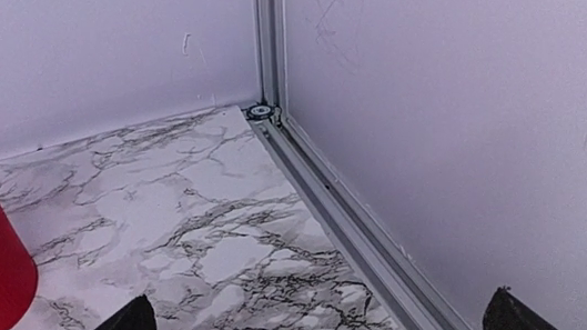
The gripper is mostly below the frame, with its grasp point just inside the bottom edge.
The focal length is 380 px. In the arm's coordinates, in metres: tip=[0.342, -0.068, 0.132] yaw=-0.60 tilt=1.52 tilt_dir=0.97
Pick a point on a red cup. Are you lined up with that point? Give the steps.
Red cup: at (4, 271)
Spot straight below the gripper: below the picture
Offset right in the picture ≈ -0.223 m
Offset up in the picture ≈ 0.067 m
Picture right, in the arm's axes = (cos(yaw), sin(yaw)) = (cos(-0.60), sin(-0.60)) = (0.825, -0.565)
Picture up, in the arm's axes = (-sin(yaw), cos(yaw)) = (0.565, 0.825)
Move = offset right * picture right + offset up * picture up = -0.223 * (0.825, -0.565) + 0.067 * (0.565, 0.825) = (-0.146, 0.181) m
Target = tip + move = (0.342, -0.068) + (-0.146, 0.181) = (0.196, 0.113) m
Length of the move = sqrt((-0.146)^2 + 0.181^2) = 0.233 m
Lined up (within 0.02 m)? 0.233 >= 0.02, so no
